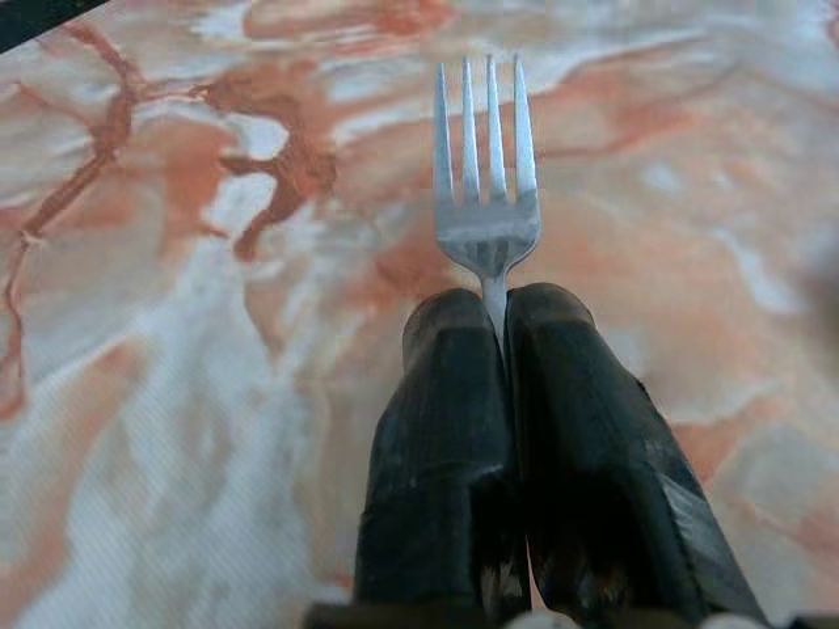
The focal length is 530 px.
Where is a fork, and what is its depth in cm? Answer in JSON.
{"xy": [488, 236], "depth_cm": 11.7}
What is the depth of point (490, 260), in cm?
11.7
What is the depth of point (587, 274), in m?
0.142
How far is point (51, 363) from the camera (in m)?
0.142
